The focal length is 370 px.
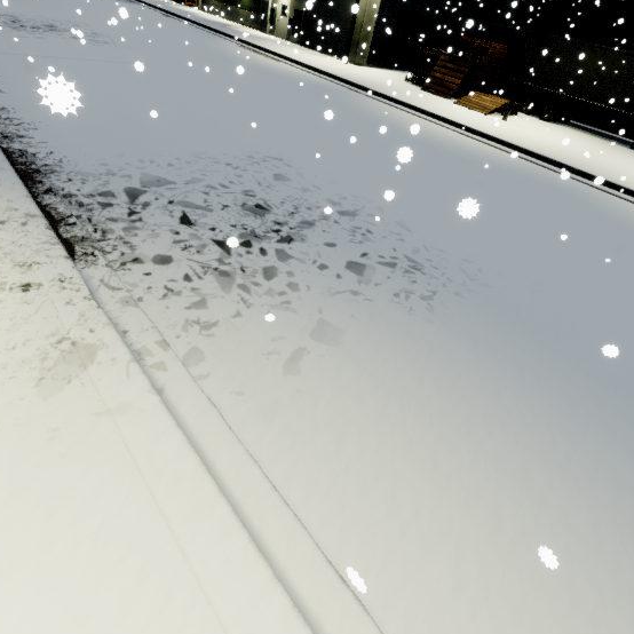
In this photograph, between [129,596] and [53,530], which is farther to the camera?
[53,530]

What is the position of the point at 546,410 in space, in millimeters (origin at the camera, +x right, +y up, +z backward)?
(2571, -1046, -4104)

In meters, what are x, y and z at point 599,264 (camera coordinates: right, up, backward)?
(5.75, 1.06, -7.51)

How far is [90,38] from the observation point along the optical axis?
1561cm

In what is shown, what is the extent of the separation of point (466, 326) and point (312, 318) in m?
2.15

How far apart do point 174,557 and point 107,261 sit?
3612mm

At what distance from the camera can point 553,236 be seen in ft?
27.1

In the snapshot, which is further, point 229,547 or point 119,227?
point 119,227

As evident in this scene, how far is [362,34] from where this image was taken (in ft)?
78.0

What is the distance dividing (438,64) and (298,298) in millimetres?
21754

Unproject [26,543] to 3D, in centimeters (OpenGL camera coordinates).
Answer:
(-170, -133, -213)

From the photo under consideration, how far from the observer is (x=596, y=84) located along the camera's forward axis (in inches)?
842

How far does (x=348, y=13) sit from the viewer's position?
2454cm

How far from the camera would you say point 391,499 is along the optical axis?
301 centimetres

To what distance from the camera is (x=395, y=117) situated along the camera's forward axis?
1501cm

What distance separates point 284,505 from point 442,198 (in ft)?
26.3

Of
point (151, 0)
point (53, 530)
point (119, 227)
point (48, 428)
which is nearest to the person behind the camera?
point (53, 530)

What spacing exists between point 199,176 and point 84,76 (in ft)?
24.9

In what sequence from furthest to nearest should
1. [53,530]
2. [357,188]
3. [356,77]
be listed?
[356,77] > [357,188] > [53,530]

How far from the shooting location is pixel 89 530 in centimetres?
223

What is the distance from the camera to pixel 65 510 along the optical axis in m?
2.29

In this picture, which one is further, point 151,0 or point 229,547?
point 151,0

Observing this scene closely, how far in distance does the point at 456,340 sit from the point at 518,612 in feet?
9.37
